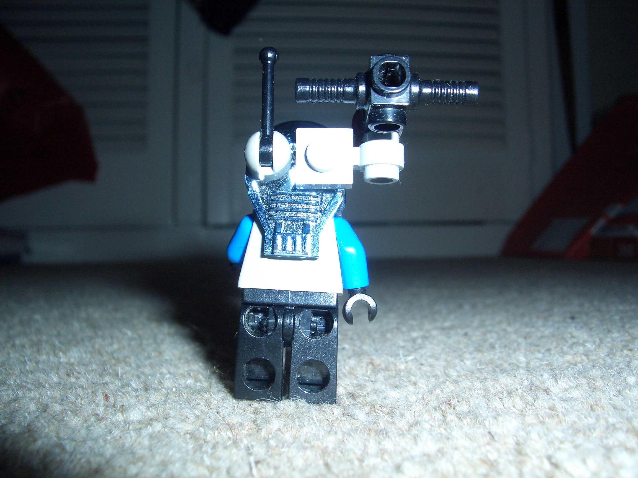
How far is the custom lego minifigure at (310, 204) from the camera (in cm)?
9.7
